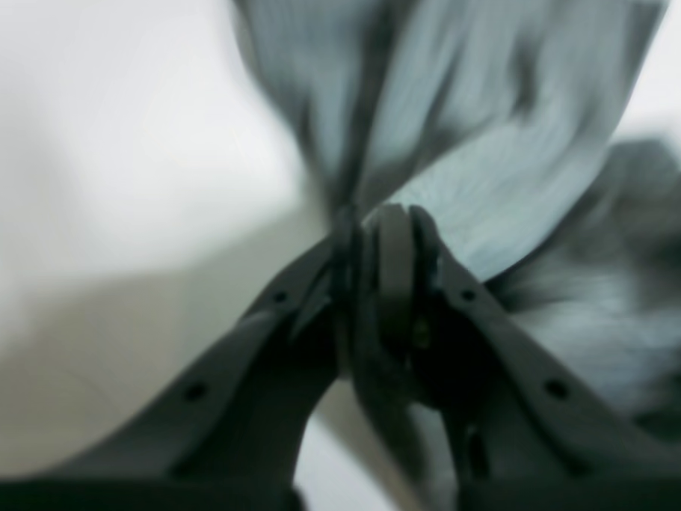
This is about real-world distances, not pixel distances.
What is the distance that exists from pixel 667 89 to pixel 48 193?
1.043ft

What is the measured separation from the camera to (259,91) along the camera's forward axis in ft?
0.654

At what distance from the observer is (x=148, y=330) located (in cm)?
16.9

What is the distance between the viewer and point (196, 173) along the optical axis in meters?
0.191

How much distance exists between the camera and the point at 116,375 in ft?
0.540

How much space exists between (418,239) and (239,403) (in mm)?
57

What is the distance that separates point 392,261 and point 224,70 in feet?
0.528

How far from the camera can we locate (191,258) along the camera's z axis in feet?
0.586

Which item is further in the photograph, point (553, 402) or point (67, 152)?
point (67, 152)

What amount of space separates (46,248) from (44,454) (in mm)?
80

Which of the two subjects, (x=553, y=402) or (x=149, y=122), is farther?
(x=149, y=122)

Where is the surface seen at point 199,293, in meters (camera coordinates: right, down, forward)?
(-0.057, 0.016, 0.174)

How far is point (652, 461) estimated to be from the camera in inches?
1.85

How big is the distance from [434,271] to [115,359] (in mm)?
137

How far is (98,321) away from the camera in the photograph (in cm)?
17.1

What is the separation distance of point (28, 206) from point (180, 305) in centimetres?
7.9

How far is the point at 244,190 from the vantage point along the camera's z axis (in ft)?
0.618

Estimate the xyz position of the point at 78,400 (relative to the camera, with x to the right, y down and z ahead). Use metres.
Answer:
(-0.098, 0.055, 0.162)

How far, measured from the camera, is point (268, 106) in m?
0.196

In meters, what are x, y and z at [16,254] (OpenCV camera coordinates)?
(-0.131, 0.000, 0.177)
